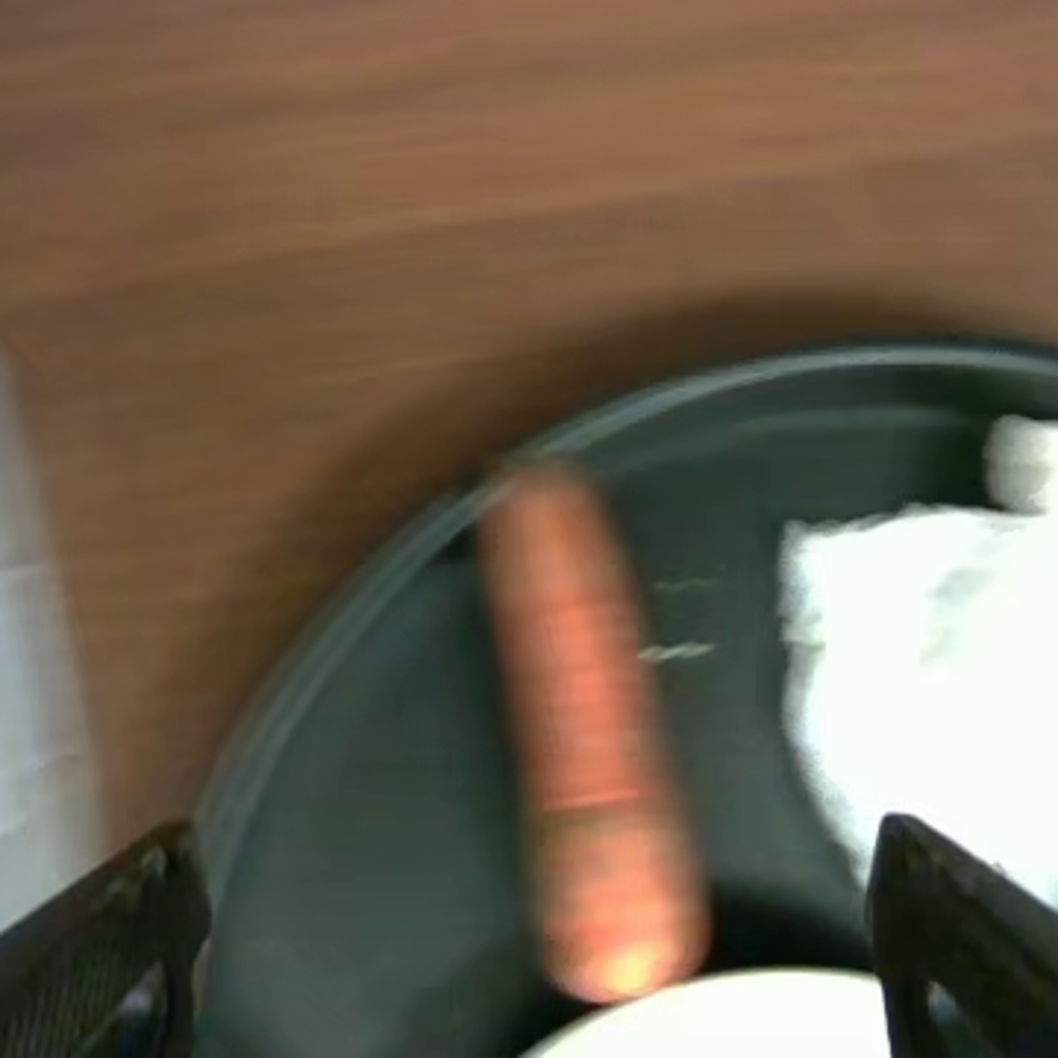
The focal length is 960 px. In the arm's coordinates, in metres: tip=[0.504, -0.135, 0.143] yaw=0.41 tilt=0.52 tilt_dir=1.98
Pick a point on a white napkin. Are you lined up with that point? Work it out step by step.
White napkin: at (1003, 633)
Going straight down, the gripper lands at: (543, 713)
Error right in the picture ≈ 0.110 m
Error up in the picture ≈ 0.018 m
Picture right, in the arm's axes = (cos(yaw), sin(yaw)) = (cos(0.41), sin(0.41)) = (0.917, 0.399)
Picture up, in the arm's axes = (-sin(yaw), cos(yaw)) = (-0.399, 0.917)
Move = error right * picture right + error up * picture up = 0.110 * (0.917, 0.399) + 0.018 * (-0.399, 0.917) = (0.094, 0.060) m
New position = tip + move = (0.504, -0.135) + (0.094, 0.060) = (0.598, -0.075) m
Length of the move = sqrt(0.094^2 + 0.060^2) = 0.112 m
Lined up (within 0.02 m)? 0.112 >= 0.02, so no
